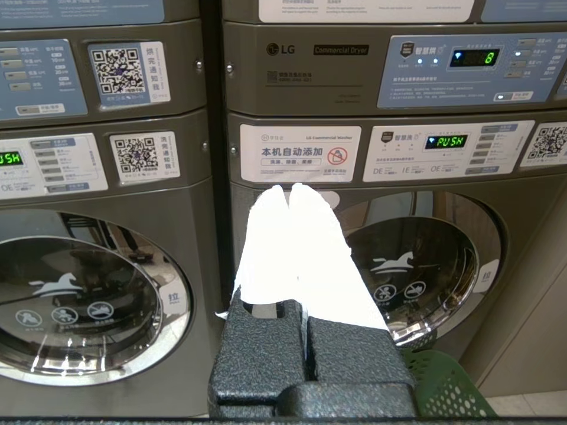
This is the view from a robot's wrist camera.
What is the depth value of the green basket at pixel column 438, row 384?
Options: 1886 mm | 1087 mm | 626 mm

1087 mm

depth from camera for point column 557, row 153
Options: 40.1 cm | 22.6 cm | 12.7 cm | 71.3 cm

71.3 cm

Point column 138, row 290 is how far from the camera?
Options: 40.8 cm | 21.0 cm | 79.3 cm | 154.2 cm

79.3 cm

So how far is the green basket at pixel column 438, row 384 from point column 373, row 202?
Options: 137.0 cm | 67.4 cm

67.4 cm

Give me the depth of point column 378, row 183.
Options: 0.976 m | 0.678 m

0.678 m

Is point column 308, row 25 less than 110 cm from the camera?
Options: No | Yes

Yes

